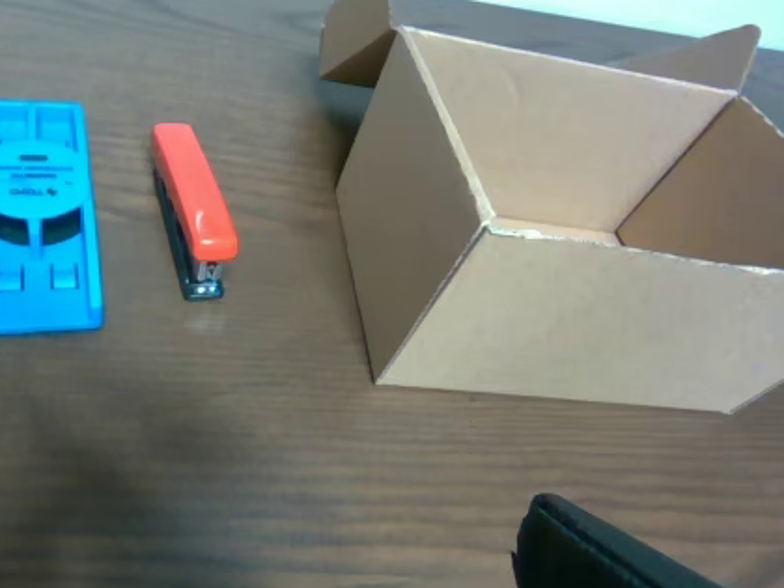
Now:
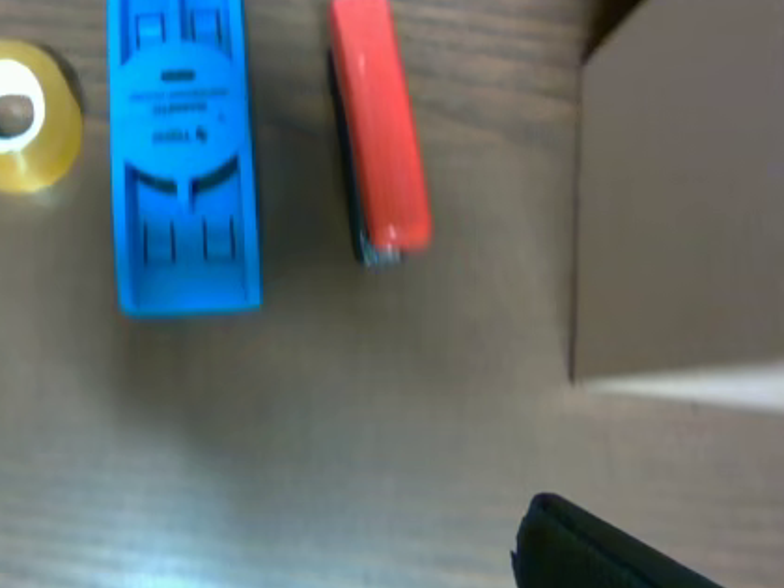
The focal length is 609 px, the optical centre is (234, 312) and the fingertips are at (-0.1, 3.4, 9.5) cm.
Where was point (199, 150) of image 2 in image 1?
[49, 201]
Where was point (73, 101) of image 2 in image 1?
out of view
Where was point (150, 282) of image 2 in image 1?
out of view
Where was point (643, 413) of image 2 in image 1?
[436, 403]
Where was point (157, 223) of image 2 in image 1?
[8, 267]
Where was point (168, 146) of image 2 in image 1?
[23, 197]
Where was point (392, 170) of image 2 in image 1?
[206, 208]
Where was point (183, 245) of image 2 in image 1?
[32, 280]
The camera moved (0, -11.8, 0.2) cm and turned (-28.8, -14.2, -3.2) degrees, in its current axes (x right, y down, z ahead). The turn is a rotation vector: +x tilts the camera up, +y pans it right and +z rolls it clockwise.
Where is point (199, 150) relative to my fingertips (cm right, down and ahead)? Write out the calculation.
Match in image 1: (49, 201)
Lens distortion: small
Corrected for the turn = (49, 201) rotated by (28.8, 14.2, 3.2) degrees = (199, -177)
Parallax in y = -177 - 150 = -327 px
Pixels from centre = -177 - 312 = -489 px
Depth = (focal length × move down - pixels from centre × move ahead) / parallax = (609 × (-11.8) - (-489) × 0.2) / (-327) = (-7186.2 - (-97.8)) / (-327) = -7088.4 / (-327) = 21.7 cm
Right of the camera = (x - centre x) × depth / focal length = (199 - 234) × 21.7 / 609 = -1.2 cm
Down from the camera = (y - centre y) × depth / focal length = (150 - 312) × 21.7 / 609 = -5.8 cm
Offset = (right, down, depth) - fingertips = (-1.2, -5.8, 21.7) - (-0.1, 3.4, 9.5) = (-1.1, -9.2, 12.2) cm
Between the fingers? no
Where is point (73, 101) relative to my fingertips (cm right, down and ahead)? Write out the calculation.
Match in image 1: out of view, so can't triangulate
Depth ≈ 23.9 cm
Right of the camera = (x - centre x) × depth / focal length = (73 - 234) × 23.9 / 609 = -6.3 cm
Down from the camera = (y - centre y) × depth / focal length = (101 - 312) × 23.9 / 609 = -8.3 cm
Offset = (right, down, depth) - fingertips = (-6.3, -8.3, 23.9) - (-0.1, 3.4, 9.5) = (-6.2, -11.7, 14.4) cm
Between the fingers? no
